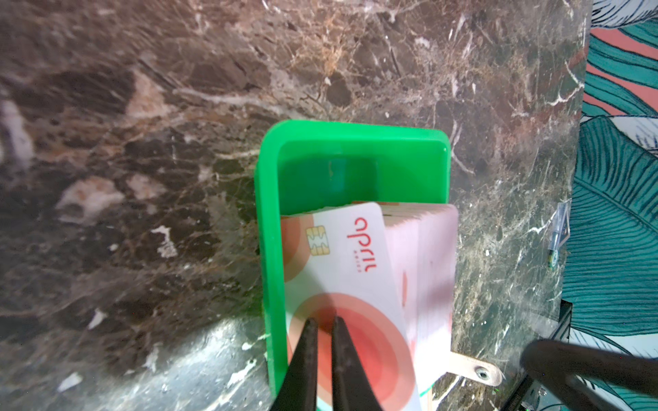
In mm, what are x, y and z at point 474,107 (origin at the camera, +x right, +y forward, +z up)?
(130, 197, 74)

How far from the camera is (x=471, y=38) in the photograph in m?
0.184

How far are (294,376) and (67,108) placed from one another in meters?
0.103

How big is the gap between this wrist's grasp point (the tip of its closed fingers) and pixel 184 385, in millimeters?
62

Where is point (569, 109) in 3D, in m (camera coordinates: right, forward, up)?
(0.363, 0.338, 0.124)

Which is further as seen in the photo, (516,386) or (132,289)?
(516,386)

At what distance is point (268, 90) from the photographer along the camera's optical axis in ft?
0.339

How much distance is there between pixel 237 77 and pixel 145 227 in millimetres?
66

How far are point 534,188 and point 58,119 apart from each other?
0.419 metres

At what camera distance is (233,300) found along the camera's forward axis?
4.10 inches

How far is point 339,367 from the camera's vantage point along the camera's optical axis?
6.9cm

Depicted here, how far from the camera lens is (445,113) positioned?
0.176 meters

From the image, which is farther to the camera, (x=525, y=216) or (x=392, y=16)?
(x=525, y=216)

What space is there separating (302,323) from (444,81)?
18.1 cm

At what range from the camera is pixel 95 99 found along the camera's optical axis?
74mm

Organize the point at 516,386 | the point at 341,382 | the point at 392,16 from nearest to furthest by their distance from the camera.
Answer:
the point at 341,382 → the point at 392,16 → the point at 516,386

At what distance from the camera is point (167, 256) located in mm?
89

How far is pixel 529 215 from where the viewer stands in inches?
11.71

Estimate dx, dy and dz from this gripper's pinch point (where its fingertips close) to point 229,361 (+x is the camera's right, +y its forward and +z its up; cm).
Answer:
(-4.3, 1.1, -1.9)

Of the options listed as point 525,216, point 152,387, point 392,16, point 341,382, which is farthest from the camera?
point 525,216

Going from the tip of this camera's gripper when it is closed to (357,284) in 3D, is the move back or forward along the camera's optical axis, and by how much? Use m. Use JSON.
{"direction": "back", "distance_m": 0.018}

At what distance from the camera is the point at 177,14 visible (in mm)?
83

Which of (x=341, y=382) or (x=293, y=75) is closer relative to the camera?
(x=341, y=382)

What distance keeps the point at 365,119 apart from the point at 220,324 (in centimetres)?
12.3

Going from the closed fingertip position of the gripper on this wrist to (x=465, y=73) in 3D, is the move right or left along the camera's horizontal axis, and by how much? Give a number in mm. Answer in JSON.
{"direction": "right", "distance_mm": 115}

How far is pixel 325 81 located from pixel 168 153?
0.078 meters

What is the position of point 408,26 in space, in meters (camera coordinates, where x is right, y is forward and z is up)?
(0.055, 0.146, 0.102)
